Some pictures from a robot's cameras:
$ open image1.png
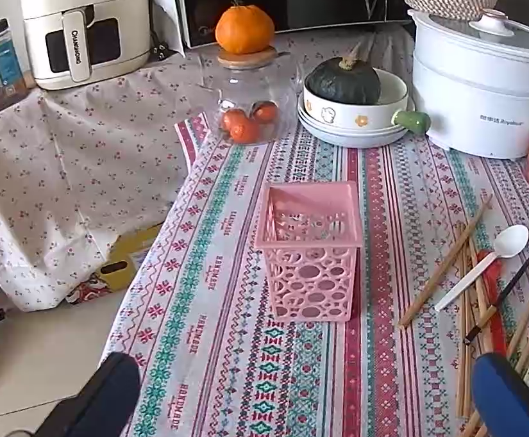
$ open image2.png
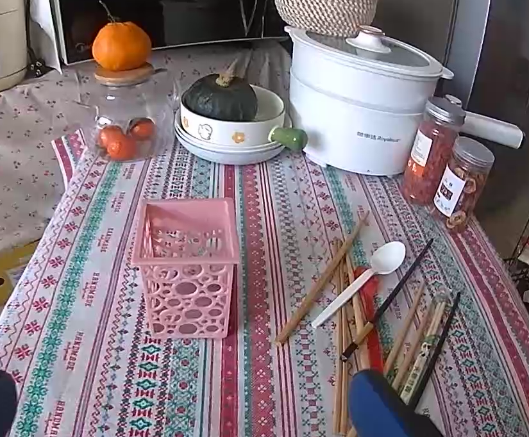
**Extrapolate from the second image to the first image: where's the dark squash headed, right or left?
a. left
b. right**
b.

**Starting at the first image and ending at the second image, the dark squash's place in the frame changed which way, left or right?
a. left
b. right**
a.

